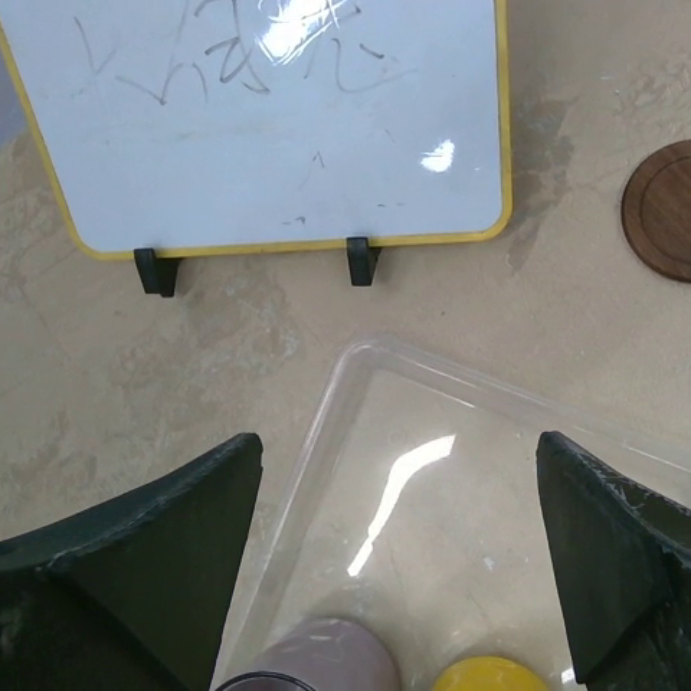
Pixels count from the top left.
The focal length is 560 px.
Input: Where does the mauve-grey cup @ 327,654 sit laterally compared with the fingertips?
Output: left 1.8 in
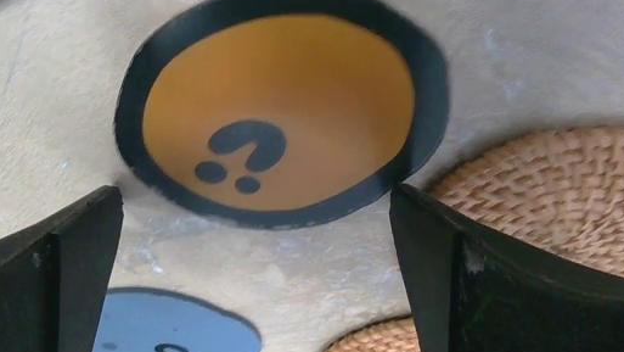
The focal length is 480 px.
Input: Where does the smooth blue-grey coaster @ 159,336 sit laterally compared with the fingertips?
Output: left 1.7 in
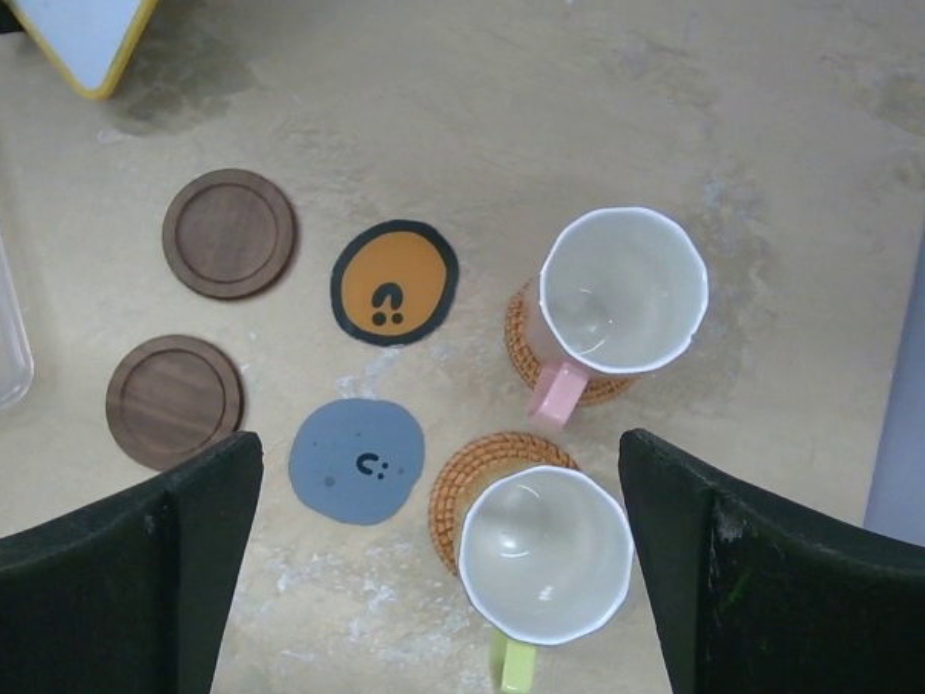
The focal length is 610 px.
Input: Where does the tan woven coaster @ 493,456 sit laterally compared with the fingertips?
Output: right 1.3 in
